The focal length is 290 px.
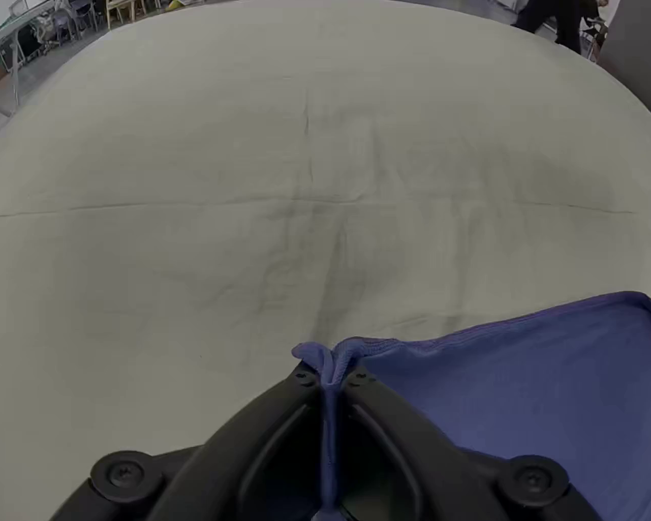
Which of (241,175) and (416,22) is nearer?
(241,175)

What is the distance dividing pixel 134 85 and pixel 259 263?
0.41 metres

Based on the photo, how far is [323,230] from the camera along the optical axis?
0.21 m

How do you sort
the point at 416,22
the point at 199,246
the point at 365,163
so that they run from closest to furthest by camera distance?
the point at 199,246, the point at 365,163, the point at 416,22

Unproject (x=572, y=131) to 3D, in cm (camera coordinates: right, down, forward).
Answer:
(37.3, -18.5, 29.8)

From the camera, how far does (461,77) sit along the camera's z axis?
1.136ft

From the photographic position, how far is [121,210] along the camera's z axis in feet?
0.72

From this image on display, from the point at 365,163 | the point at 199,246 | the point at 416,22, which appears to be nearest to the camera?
the point at 199,246

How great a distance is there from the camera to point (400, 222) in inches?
8.58

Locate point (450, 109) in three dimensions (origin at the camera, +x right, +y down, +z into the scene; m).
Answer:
(0.151, -0.181, 0.295)

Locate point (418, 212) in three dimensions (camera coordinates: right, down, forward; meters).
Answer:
(0.075, -0.038, 0.223)

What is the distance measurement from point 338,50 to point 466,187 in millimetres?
327

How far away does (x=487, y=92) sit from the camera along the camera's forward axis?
1.072 ft

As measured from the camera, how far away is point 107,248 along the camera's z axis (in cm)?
20.7

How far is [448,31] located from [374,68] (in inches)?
14.30

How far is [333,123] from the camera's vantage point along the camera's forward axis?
271mm

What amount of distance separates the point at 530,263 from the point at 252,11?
0.81m

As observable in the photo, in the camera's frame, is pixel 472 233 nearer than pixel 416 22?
Yes

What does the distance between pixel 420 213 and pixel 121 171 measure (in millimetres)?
295

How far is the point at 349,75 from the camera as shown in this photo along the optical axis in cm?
32.9

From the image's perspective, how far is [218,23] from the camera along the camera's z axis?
500 mm

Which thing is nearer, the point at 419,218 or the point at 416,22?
the point at 419,218

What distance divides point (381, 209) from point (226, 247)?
123 millimetres
